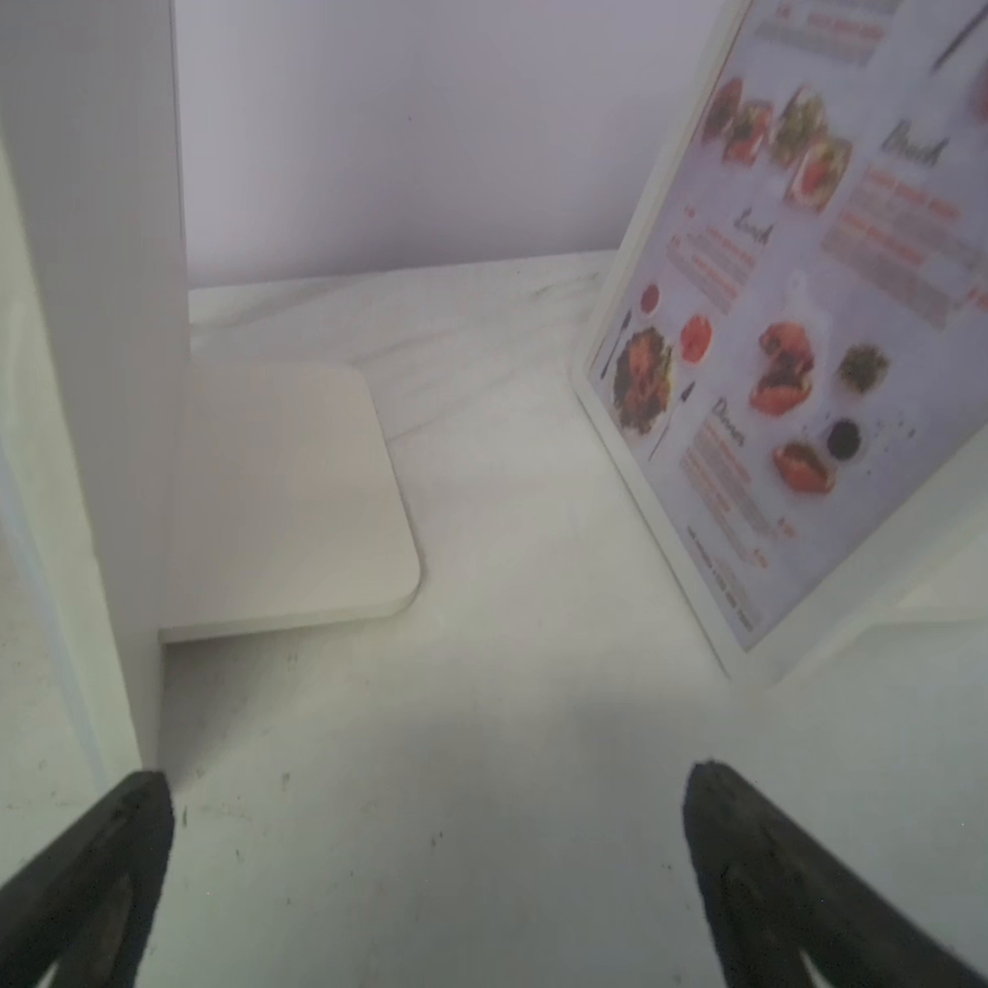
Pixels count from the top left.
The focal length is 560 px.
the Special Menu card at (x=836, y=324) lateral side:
right
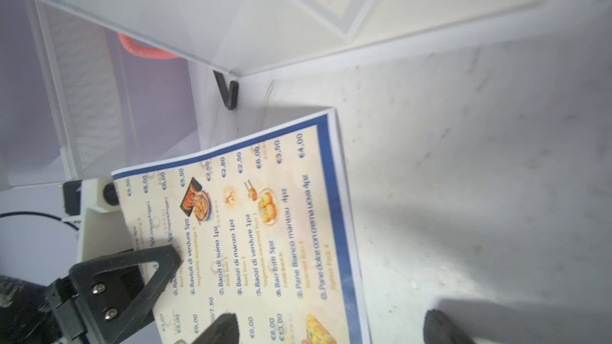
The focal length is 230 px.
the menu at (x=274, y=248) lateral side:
left
